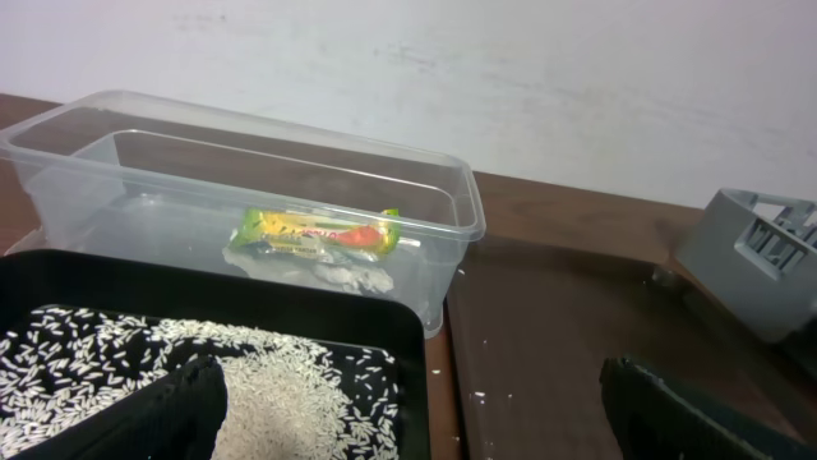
TCP lateral offset to the black tray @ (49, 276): left: 24 centimetres
sensor-to-black tray distance: 27 centimetres
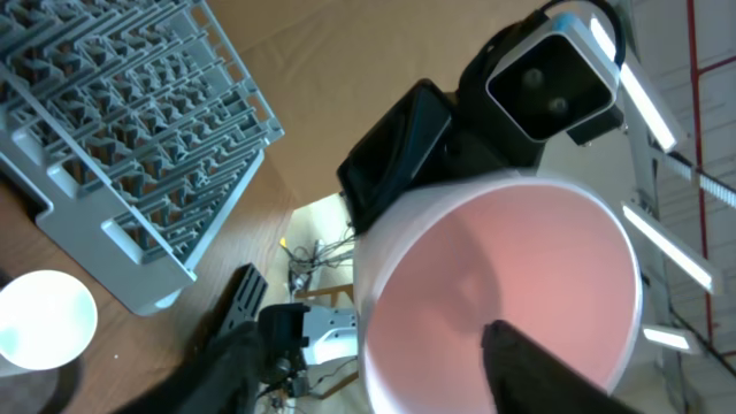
TCP lateral offset to the white cup @ (47, 300): left: 26 centimetres
sensor-to-white cup @ (47, 300) distance: 30 centimetres
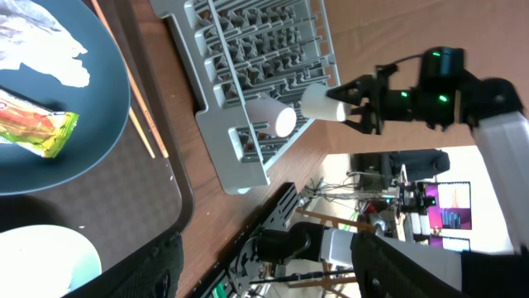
TCP lateral offset to the plate @ (31, 173): left: 22 centimetres
sensor-to-wrapper distance: 26 centimetres
